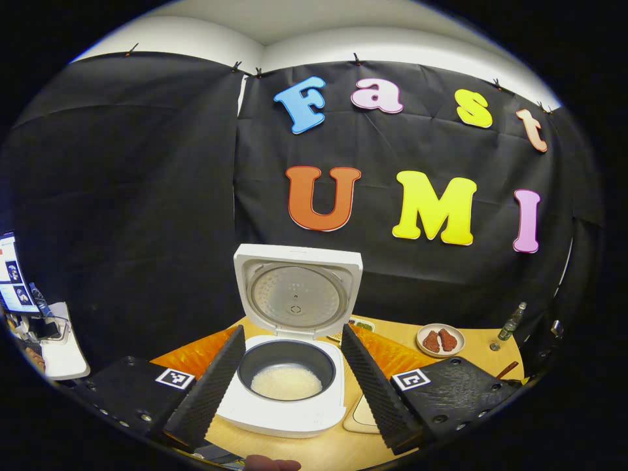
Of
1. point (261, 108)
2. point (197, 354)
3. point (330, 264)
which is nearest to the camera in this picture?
point (197, 354)

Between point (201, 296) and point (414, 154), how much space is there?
1144 mm

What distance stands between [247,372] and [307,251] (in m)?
0.320

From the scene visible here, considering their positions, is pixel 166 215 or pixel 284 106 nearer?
pixel 166 215

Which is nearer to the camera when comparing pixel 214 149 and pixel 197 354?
pixel 197 354

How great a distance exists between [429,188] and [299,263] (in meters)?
0.643

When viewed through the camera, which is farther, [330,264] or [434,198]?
[434,198]

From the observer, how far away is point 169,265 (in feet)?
2.300

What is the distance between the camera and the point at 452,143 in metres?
0.624

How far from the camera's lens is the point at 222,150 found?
2.656 ft

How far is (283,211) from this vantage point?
2.935ft

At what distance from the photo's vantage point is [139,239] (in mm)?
586

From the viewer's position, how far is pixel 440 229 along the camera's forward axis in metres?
0.709

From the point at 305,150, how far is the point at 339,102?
11.83 inches

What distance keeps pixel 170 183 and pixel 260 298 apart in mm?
650

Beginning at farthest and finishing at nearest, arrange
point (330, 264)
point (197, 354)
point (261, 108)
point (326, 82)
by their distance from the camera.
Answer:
1. point (261, 108)
2. point (326, 82)
3. point (330, 264)
4. point (197, 354)

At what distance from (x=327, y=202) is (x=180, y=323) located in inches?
35.87

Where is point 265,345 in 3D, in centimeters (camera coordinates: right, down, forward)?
(-10.2, 26.9, 38.3)

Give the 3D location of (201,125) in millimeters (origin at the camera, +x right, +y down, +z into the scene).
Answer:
(-481, -551, 693)

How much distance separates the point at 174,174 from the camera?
0.664 m

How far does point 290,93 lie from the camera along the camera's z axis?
0.772 meters

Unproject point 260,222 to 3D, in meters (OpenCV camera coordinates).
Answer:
(-0.242, -0.070, 0.927)

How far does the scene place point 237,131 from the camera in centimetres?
85.6
